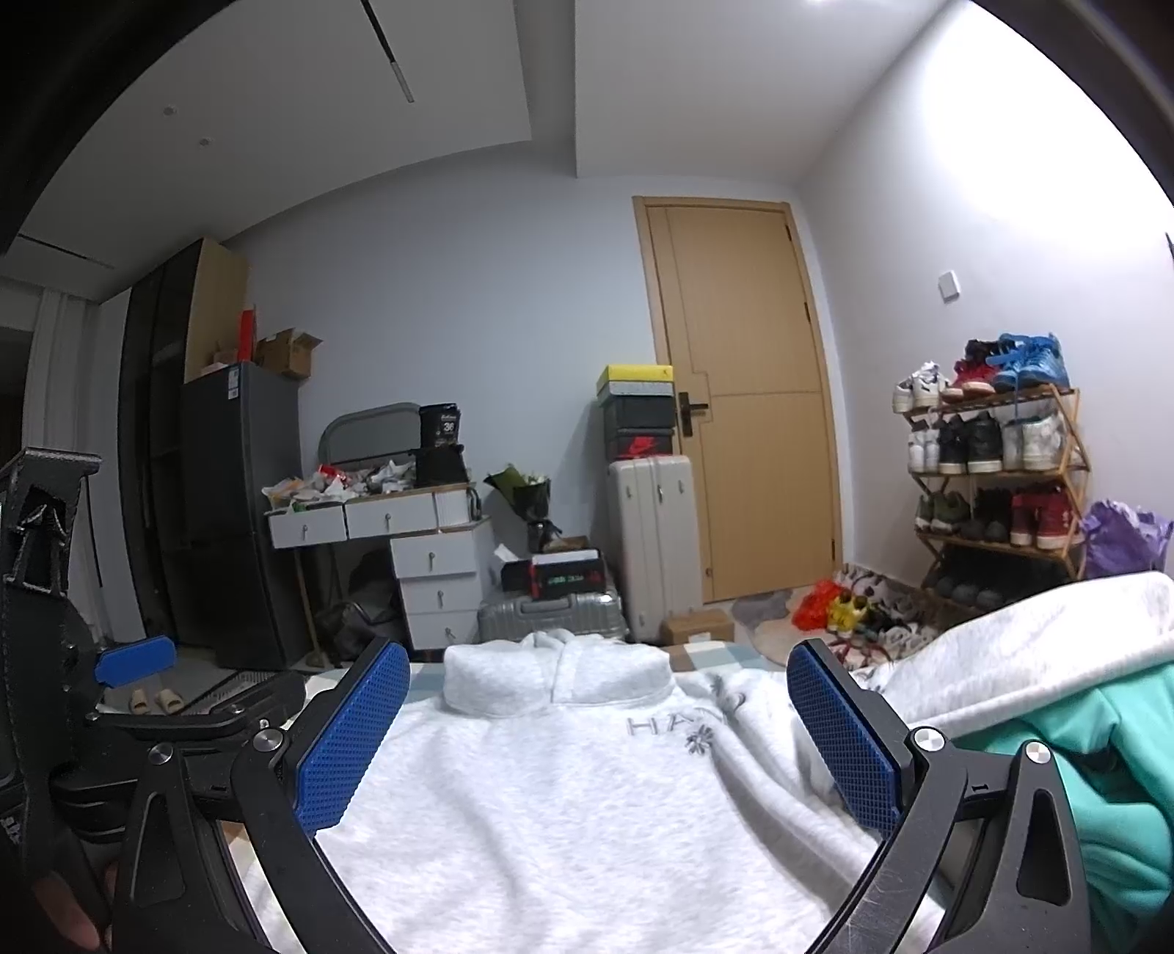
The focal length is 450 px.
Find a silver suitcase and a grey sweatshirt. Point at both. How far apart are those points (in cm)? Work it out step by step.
Silver suitcase: at (503, 617), depth ≈ 135.1 cm
Grey sweatshirt: at (580, 796), depth ≈ 34.9 cm
Gap across the image ≈ 29.1 cm
Depth gap = 135.1 - 34.9 = 100.2 cm
Distance = √(gap across the image² + depth gap²) = √(29.1² + 100.2²) = 104.3 cm
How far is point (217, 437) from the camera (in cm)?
137.7
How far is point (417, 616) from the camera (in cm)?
156.5
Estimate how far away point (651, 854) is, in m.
0.269
